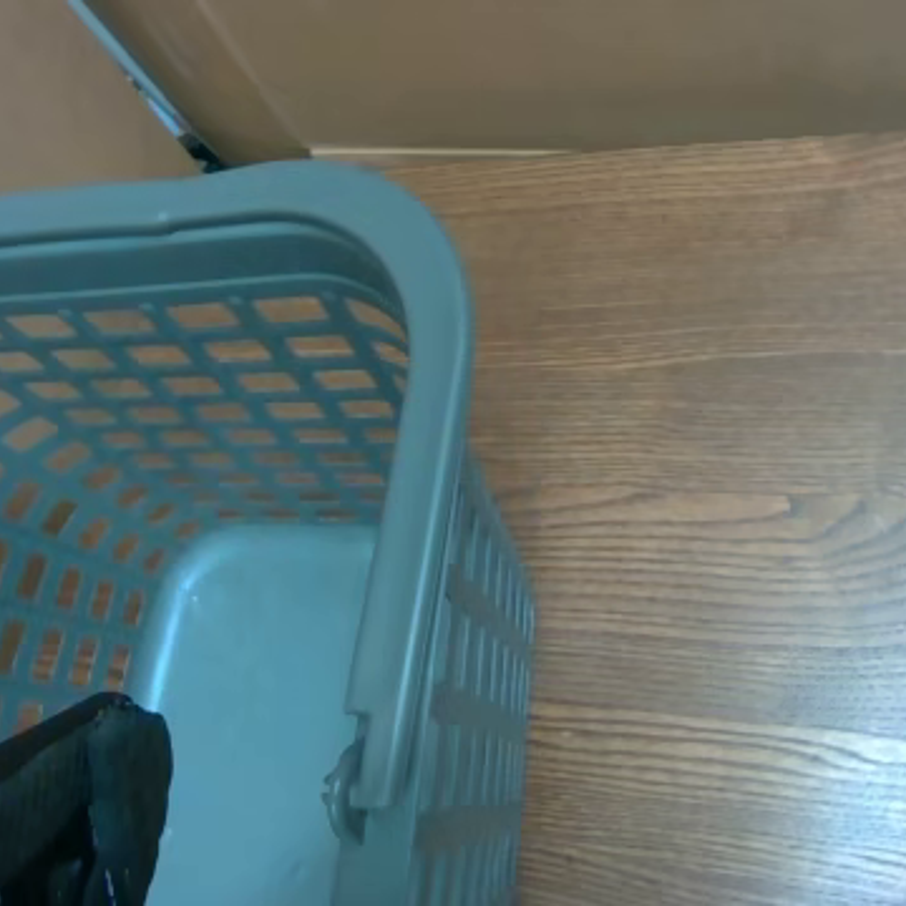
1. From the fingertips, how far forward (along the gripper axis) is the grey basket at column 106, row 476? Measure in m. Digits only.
0.301
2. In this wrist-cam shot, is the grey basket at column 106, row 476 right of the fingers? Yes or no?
no
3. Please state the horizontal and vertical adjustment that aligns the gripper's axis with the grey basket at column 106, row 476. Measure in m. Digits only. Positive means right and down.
-0.225, 0.122
